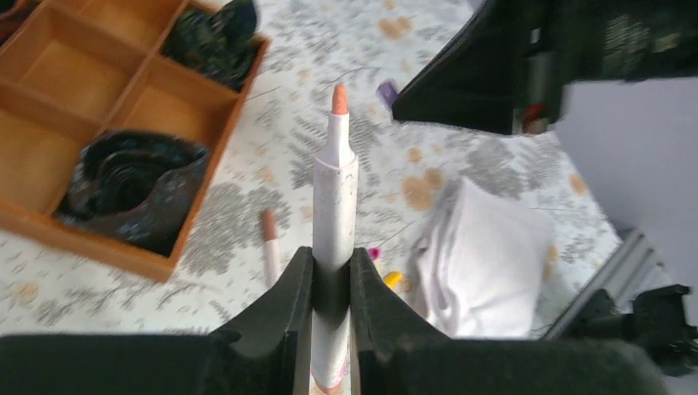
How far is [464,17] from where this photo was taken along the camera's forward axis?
2.459 feet

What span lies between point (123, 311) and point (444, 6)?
0.678m

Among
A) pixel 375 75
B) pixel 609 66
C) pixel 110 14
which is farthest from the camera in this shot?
pixel 375 75

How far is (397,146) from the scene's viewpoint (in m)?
0.537

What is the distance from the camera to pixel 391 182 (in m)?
0.507

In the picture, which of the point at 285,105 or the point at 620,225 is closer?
the point at 285,105

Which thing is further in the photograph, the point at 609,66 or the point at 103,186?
the point at 103,186

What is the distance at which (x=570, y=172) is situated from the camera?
2.387ft

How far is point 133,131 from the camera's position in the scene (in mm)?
305

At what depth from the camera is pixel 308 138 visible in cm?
47.0

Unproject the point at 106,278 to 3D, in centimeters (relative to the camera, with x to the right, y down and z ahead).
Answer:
(-18.8, 6.2, 31.8)

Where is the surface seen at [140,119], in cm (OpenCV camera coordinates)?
(-19.0, -7.1, 37.6)

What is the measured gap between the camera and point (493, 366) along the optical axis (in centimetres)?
3.3

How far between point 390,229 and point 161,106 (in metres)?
0.270

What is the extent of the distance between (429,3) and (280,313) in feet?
2.397

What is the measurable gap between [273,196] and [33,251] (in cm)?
20.1

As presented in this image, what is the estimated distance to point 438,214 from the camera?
0.521 m

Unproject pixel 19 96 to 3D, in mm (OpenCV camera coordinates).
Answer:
(-244, -75, 302)

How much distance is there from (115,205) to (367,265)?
0.815 ft

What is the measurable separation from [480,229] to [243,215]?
0.920 ft

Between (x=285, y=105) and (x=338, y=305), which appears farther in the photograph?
(x=285, y=105)

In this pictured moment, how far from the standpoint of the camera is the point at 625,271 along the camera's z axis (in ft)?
2.268

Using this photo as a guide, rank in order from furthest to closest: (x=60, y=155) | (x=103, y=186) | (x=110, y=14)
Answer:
(x=110, y=14) → (x=60, y=155) → (x=103, y=186)
